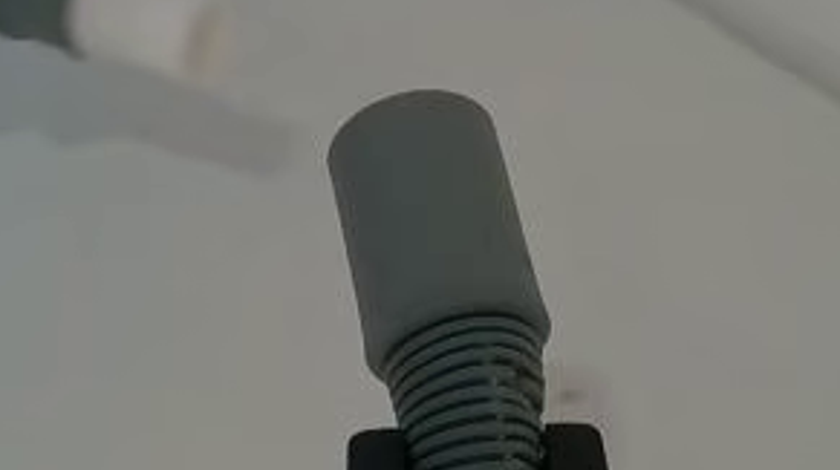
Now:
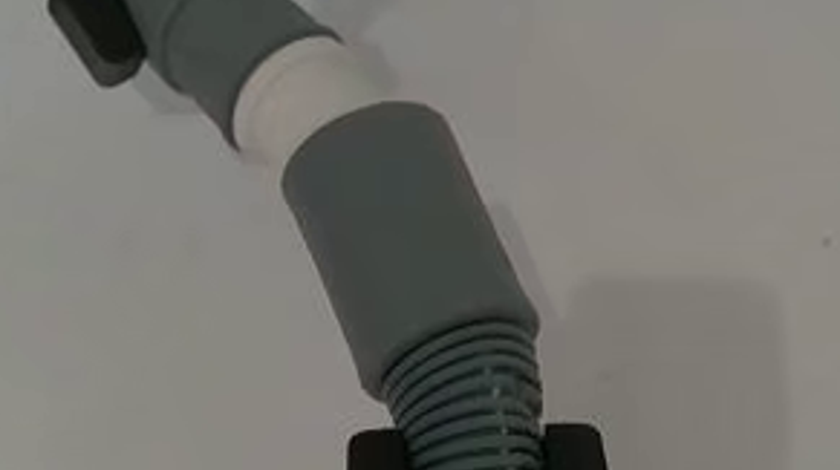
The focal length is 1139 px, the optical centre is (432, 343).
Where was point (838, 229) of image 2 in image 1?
hidden
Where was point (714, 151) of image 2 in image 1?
[336, 277]
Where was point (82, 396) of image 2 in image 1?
out of view
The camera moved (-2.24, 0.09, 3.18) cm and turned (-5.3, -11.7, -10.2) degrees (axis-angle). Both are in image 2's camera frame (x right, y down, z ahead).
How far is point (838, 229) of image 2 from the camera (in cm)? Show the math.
Match in image 1: hidden, so can't triangulate
Depth by eye ≈ 23.7 cm
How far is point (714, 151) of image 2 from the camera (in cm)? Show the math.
Match in image 1: (336, 277)
Lens distortion: small
Without the rotation = (336, 277) rotated by (5.3, 11.7, 10.2) degrees = (592, 175)
Disparity in x = 592 − 714 = -122 px
Pixels from centre = 592 − 432 = 160 px
Depth = (focal length × move right − pixels from centre × move ahead) / disparity = (1139 × (-2.24) − 160 × 3.18) / (-122) = (-2551.36 − 508.8) / (-122) = -3060.16 / (-122) = 25.1 cm
